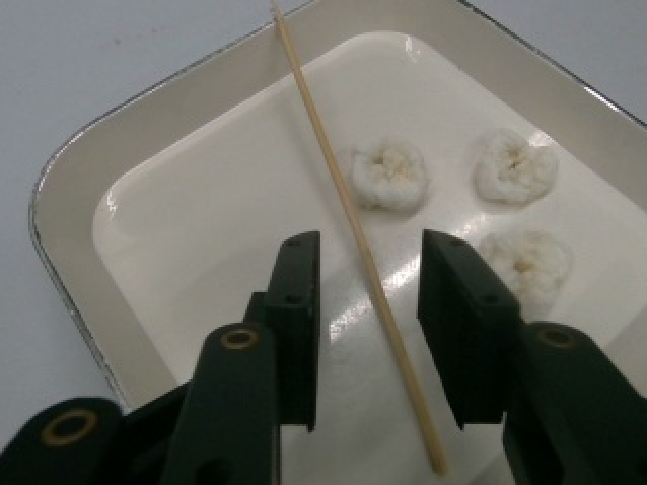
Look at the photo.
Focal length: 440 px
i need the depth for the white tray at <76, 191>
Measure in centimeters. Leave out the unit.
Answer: 13.0
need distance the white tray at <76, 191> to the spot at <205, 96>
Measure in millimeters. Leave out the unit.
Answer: 50
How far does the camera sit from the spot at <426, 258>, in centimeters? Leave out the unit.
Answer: 9.2
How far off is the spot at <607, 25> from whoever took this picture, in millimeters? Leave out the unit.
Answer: 167
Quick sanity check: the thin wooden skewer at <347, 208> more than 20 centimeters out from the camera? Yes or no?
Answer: No
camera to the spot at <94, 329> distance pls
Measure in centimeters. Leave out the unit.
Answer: 10.5
